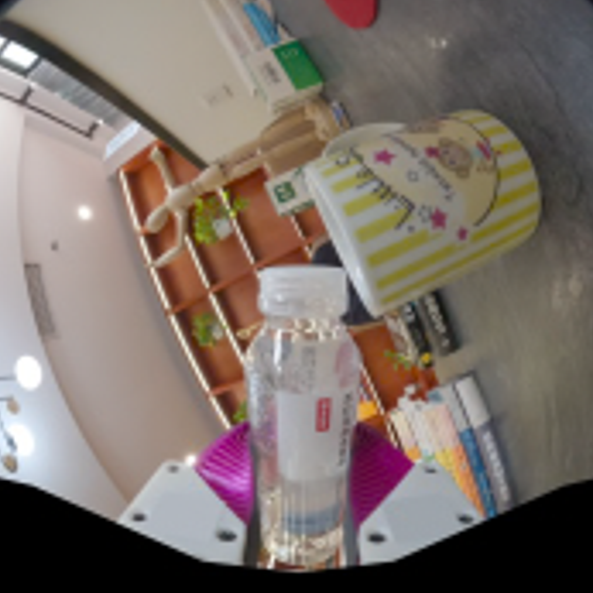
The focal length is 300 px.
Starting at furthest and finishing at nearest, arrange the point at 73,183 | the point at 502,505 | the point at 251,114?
the point at 73,183, the point at 251,114, the point at 502,505

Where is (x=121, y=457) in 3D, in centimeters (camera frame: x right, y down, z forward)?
(-112.3, 102.4, 145.6)

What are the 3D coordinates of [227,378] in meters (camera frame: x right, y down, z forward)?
(-0.634, 0.756, 2.645)

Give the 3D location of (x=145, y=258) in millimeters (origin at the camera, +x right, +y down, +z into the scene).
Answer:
(-1378, -347, 2480)

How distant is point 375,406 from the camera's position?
244.8 cm

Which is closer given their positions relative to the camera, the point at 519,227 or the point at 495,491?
the point at 519,227

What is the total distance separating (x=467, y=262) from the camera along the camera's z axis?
11.1cm

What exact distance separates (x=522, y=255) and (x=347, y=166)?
112 millimetres

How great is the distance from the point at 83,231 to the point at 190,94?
1850 mm

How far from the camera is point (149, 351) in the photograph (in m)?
2.237

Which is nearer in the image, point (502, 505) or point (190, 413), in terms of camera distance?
point (502, 505)

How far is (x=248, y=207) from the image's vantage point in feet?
8.271

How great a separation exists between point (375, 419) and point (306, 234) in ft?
5.689

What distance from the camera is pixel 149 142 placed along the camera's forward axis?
2.370 m

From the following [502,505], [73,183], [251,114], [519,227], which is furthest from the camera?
[73,183]

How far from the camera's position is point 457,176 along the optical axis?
0.310 ft

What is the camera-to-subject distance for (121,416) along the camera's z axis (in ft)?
5.406

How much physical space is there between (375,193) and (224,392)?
2799 mm

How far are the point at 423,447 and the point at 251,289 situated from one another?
231.4 cm

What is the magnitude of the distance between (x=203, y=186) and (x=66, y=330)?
5.828 ft

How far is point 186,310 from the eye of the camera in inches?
103.79

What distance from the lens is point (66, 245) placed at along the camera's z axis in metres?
1.734
